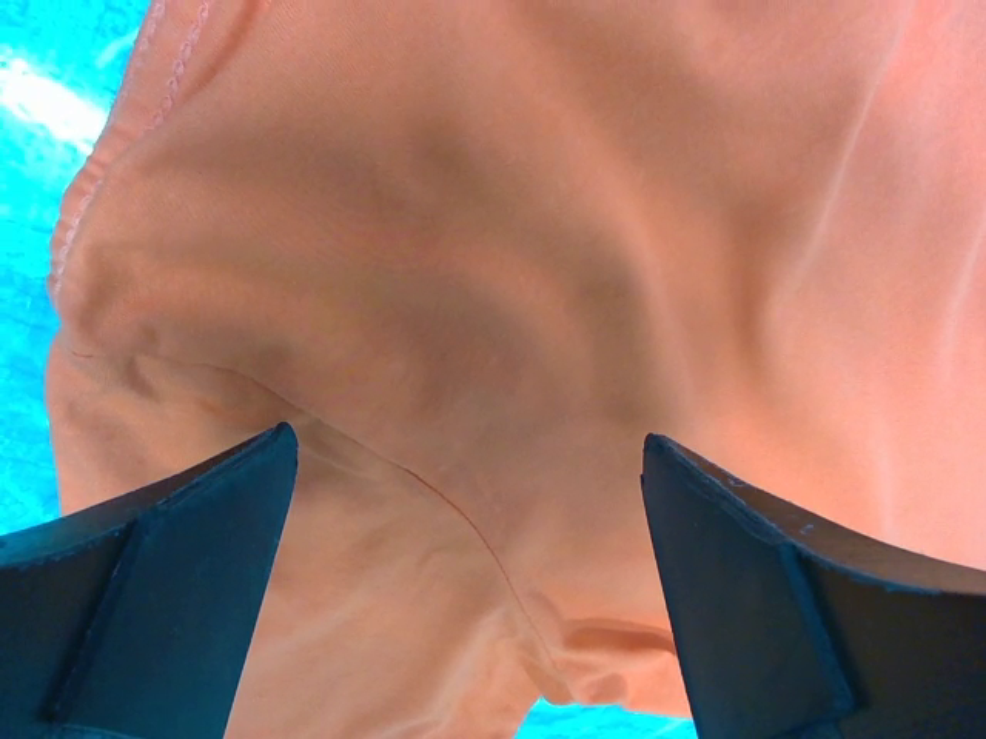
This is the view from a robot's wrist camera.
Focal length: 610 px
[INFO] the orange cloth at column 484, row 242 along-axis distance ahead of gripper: 3.8 cm
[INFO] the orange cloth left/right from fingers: right: 0.4 cm
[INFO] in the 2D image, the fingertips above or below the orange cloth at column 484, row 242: below
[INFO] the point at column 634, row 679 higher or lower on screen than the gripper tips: lower
